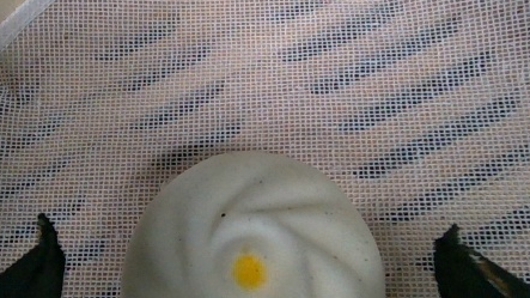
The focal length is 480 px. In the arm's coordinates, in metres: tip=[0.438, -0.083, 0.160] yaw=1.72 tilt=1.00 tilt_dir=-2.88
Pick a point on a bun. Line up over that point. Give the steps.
Bun: at (249, 291)
Spot straight below the gripper: (243, 253)
Gap right in the picture: about 0.002 m
Gap up in the picture: about -0.010 m
Picture right, in the arm's axes = (cos(yaw), sin(yaw)) = (cos(1.72), sin(1.72)) = (-0.149, 0.989)
Picture up, in the arm's axes = (-sin(yaw), cos(yaw)) = (-0.989, -0.149)
Move = gap right * picture right + gap up * picture up = 0.002 * (-0.149, 0.989) + (-0.010) * (-0.989, -0.149) = (0.010, 0.003) m
New position = tip + move = (0.438, -0.083) + (0.010, 0.003) = (0.448, -0.080) m
Distance to move = sqrt(0.010^2 + 0.003^2) = 0.010 m
Lined up already (within 0.02 m)? 0.010 < 0.02, so yes
